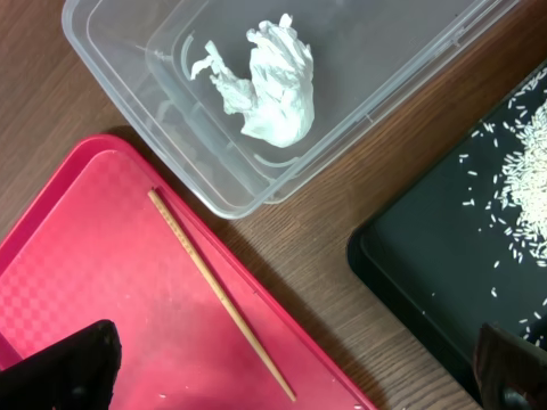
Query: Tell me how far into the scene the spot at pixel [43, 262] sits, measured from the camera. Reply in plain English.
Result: The camera is separated from the spot at pixel [43, 262] by 40.9 centimetres.
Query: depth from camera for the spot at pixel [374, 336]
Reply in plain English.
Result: Judging by eye, the spot at pixel [374, 336] is 32.3 centimetres from the camera.
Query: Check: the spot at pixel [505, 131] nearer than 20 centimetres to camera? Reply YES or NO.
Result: NO
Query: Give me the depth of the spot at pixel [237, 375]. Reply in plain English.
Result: From the lens, the spot at pixel [237, 375] is about 36.1 centimetres away.
